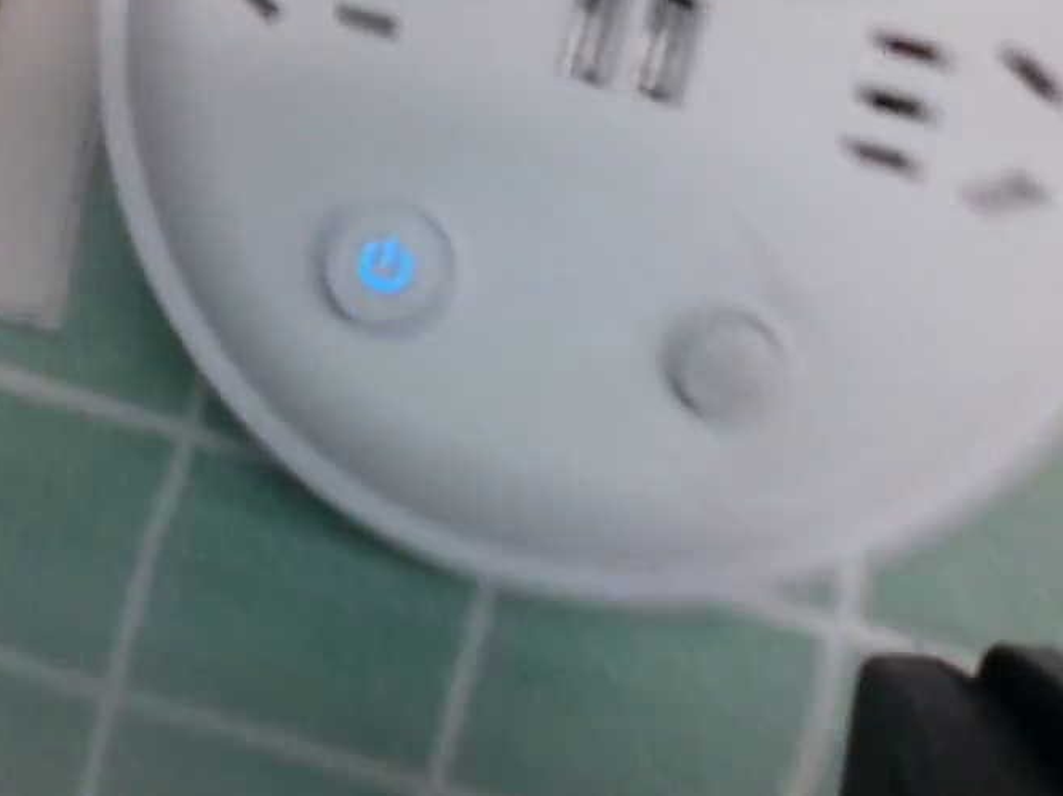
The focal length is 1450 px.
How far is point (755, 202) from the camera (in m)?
0.172
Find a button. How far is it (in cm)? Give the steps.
Position in the image: (389, 264)
Opposite edges: (324, 279), (450, 258)
Apparent size = √((450 - 324)² + (279 - 258)²) = 128 px
Actual size ≈ 1.5 cm
Depth = focal length × actual size / apparent size = 1450 × 1.5 / 128 = 17.0 cm
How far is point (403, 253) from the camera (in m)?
0.175
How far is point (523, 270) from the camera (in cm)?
17.5
